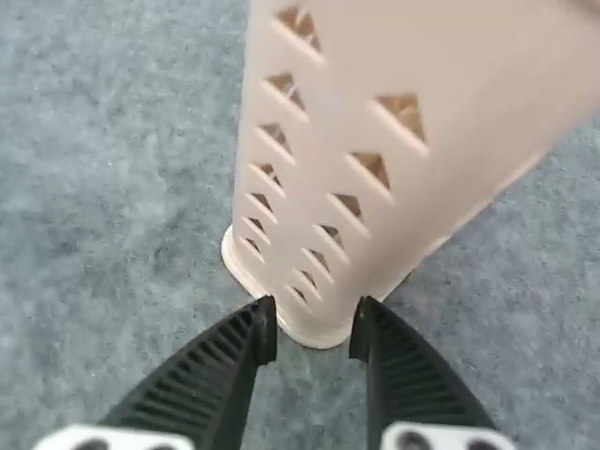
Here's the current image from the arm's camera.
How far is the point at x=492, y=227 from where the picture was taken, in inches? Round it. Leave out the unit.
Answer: 8
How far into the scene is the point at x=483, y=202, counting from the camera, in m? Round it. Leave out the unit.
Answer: 0.08
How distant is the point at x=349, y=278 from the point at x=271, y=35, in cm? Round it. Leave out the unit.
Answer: 7
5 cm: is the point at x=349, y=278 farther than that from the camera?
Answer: yes
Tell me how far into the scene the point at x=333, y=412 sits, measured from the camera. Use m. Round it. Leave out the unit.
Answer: 0.16
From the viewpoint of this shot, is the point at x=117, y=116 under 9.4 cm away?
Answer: no
